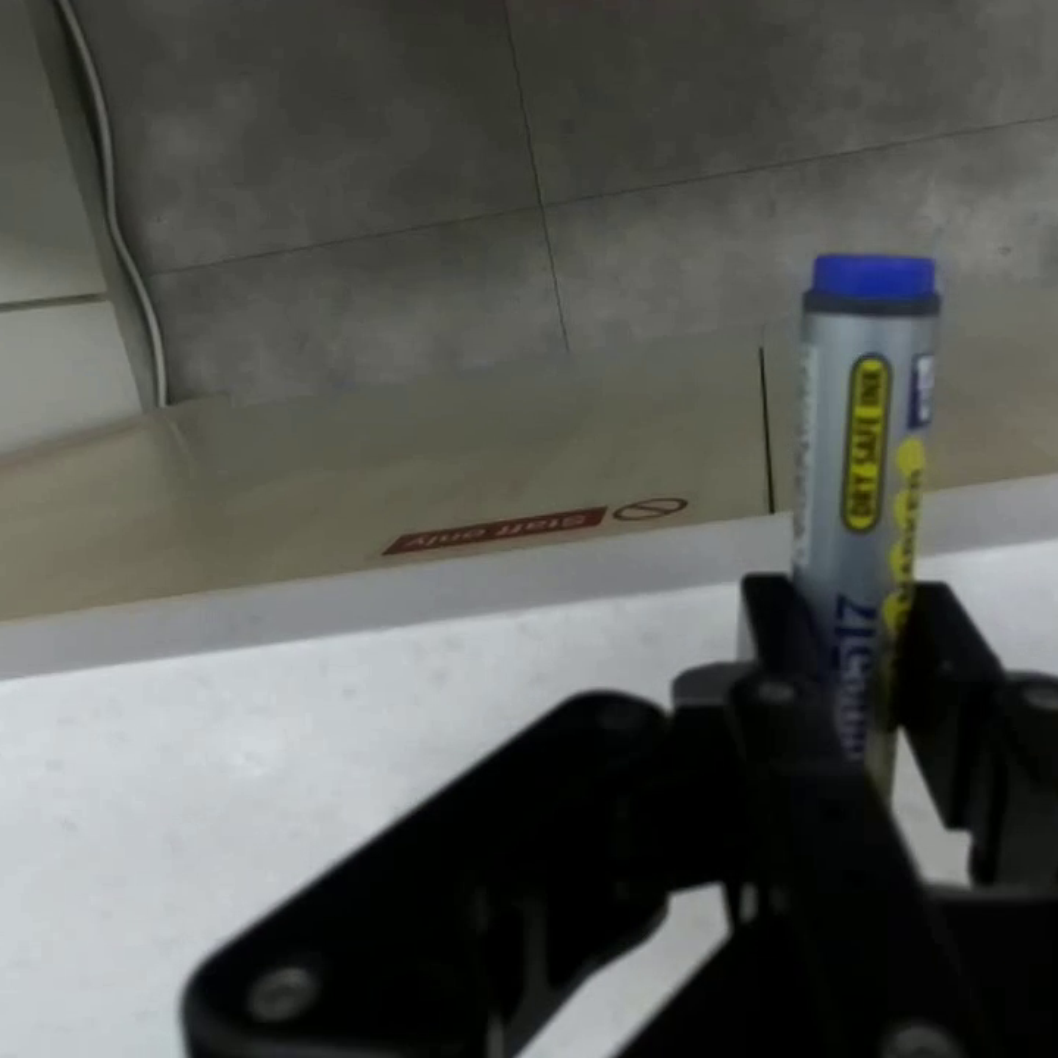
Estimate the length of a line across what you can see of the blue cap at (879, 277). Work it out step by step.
Real size ≈ 1.6 cm
Edges: (813, 275), (935, 279)
Size in pixels = √((935 − 813)² + (279 − 275)²) = 122 px
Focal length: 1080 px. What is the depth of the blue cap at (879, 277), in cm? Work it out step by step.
Distance = focal length × real size / size in pixels = 1080 × 1.6 / 122 = 14.2 cm
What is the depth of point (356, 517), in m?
0.382
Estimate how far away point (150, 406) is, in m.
1.083
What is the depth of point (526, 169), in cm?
104.5
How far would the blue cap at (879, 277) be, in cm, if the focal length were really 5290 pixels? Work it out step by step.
Distance = focal length × real size / size in pixels = 5290 × 1.6 / 122 = 69.4 cm
